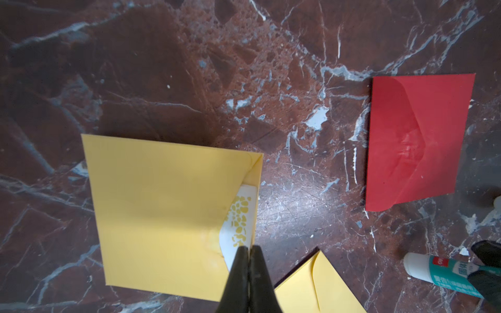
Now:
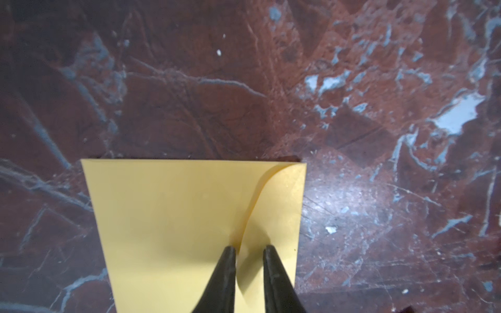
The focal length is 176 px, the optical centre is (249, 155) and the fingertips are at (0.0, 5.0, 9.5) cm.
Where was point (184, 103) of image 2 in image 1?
[146, 119]
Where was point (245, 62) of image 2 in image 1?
[186, 92]
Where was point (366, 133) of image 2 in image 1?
[268, 132]
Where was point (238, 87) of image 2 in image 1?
[183, 107]
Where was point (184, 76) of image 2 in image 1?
[145, 101]
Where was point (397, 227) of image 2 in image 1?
[298, 191]
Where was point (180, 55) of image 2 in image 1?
[142, 88]
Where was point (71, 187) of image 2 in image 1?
[53, 188]
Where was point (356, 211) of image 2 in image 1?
[270, 183]
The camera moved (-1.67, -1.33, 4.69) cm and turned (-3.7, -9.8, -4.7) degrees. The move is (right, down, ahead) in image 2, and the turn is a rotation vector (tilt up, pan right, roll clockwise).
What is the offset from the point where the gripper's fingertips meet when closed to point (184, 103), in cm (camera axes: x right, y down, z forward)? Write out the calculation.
In image 1: (146, 119)
Lens distortion: small
Without the rotation = (146, 119) rotated by (3.7, 9.8, 4.7) degrees = (185, 104)
Parallax in x = 185 − 184 = 1 px, too small to triangulate
Depth ≈ 8.1 cm
Right of the camera = (x − centre x) × depth ÷ focal length = (184 − 249) × 8.1 ÷ 176 = -3.0 cm
Down from the camera = (y − centre y) × depth ÷ focal length = (103 − 155) × 8.1 ÷ 176 = -2.4 cm
Offset = (right, down, depth) − fingertips = (-3.0, -2.4, 8.1) − (0.0, 5.0, 9.5) = (-3.0, -7.4, -1.4) cm
Would the fingertips close on that exact spot? no
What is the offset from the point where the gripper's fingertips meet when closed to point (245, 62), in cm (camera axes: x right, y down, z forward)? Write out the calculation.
In image 1: (186, 92)
Lens distortion: small
Without the rotation = (186, 92) rotated by (3.7, 9.8, 4.7) degrees = (223, 78)
Parallax in x = 223 − 245 = -22 px
Pixels from centre = 223 − 249 = -26 px
Depth = (focal length × move right − pixels from centre × move ahead) ÷ parallax = (176 × (-1.67) − (-26) × 4.69) ÷ (-22) = (-293.92 − (-121.94)) ÷ (-22) = -171.98 ÷ (-22) = 7.8 cm
Right of the camera ≈ -0.2 cm
Down from the camera ≈ -3.9 cm
Offset = (right, down, depth) − fingertips = (-0.2, -3.9, 7.8) − (0.0, 5.0, 9.5) = (-0.2, -8.9, -1.7) cm
Would the fingertips close on that exact spot? no
